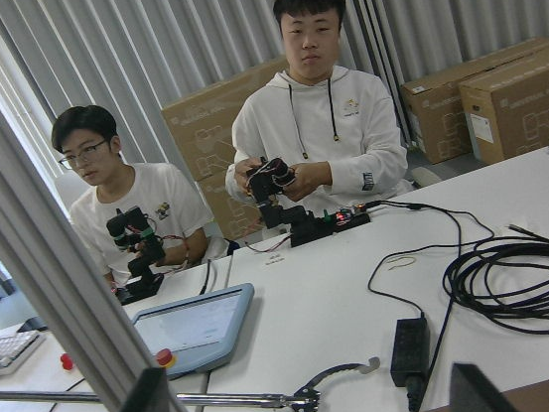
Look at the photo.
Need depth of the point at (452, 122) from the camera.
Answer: 2.85 m
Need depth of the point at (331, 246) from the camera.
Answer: 1.03 m
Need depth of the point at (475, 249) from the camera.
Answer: 0.82 m
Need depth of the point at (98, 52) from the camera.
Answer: 3.14 m
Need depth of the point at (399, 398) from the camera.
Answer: 0.61 m
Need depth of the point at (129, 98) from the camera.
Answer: 3.26 m
